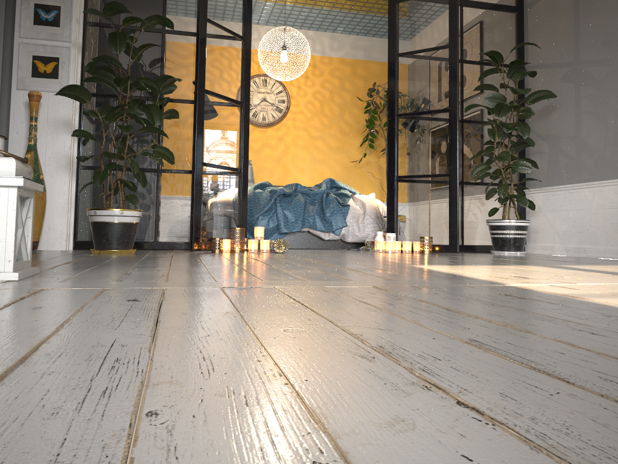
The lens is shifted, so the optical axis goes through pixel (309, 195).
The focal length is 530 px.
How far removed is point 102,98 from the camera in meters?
4.23

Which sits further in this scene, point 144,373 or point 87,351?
point 87,351

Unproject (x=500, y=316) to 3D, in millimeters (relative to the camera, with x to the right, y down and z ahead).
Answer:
(398, 251, 1108)

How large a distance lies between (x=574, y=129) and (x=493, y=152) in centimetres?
68

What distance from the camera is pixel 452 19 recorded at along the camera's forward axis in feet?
14.9

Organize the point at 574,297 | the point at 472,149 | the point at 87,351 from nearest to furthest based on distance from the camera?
1. the point at 87,351
2. the point at 574,297
3. the point at 472,149

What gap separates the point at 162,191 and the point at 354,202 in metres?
1.99

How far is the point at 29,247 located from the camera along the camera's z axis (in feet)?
6.21

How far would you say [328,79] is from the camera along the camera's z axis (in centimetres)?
750

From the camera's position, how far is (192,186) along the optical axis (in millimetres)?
3916

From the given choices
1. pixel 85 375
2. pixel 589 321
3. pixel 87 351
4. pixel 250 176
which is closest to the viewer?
pixel 85 375

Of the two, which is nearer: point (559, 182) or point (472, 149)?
point (559, 182)

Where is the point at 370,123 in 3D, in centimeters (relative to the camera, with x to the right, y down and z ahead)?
(80, -93, 693)

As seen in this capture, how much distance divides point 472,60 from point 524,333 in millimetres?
4541

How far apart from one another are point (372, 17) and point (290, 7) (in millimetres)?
1088

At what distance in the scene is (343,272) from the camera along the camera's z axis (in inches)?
87.6

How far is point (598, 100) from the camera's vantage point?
4.23 m

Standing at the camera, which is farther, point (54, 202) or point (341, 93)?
point (341, 93)

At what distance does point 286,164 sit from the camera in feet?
23.9

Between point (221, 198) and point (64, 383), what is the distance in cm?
361

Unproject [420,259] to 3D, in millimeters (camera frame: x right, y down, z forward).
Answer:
(722, 412, 3444)

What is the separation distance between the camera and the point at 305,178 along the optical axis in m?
7.33

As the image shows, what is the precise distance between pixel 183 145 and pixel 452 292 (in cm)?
323
